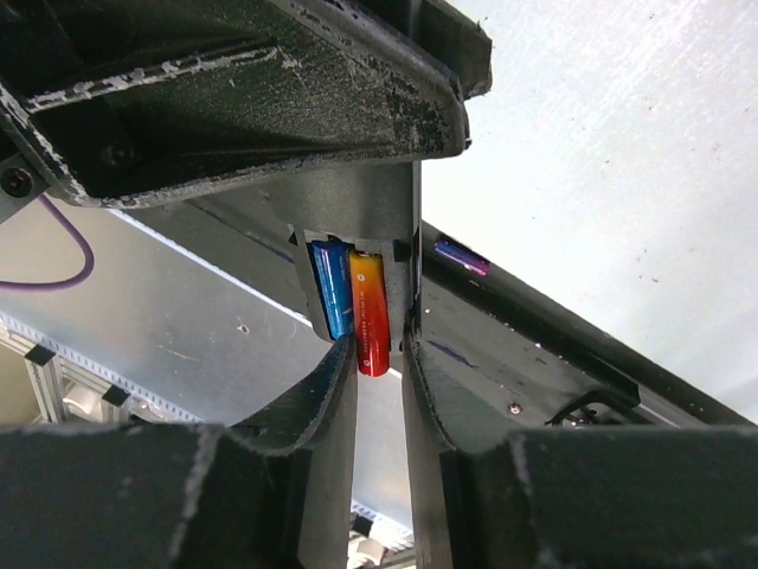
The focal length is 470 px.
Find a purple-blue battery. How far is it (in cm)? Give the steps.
Pixel: (454, 251)
Edge pixels: (437, 242), (489, 271)
Span in the image = sqrt((489 - 437)^2 + (271 - 242)^2) = 60 px
Real span ≈ 4.4 cm
Distance = focal length * real span / span in the image = 470 * 4.4 / 60 = 34.5 cm
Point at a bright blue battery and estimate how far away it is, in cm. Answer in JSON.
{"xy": [329, 255], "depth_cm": 12.6}
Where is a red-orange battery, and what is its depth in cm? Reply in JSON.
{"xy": [367, 269], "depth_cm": 12.6}
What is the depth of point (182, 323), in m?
0.51
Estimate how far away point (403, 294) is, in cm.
13.4
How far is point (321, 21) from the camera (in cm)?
7.1
